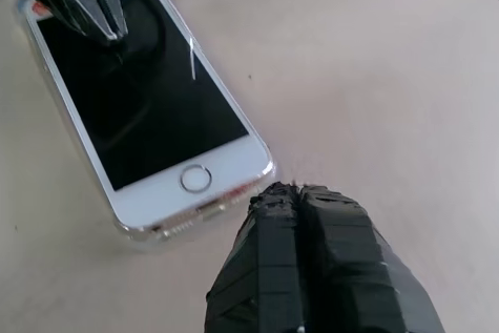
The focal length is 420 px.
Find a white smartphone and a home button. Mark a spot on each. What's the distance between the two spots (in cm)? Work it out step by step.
White smartphone: pixel (174, 152), depth ~ 14.7 cm
Home button: pixel (195, 179), depth ~ 14.3 cm
Offset in the image plane ~ 1.2 cm
Depth offset = 14.7 - 14.3 = 0.4 cm
Total distance = sqrt(offset in the image plane**2 + depth offset**2) = sqrt(1.2**2 + 0.4**2) = 1.3 cm
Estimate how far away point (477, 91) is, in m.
0.175
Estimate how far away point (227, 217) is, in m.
0.141
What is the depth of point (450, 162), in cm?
15.9
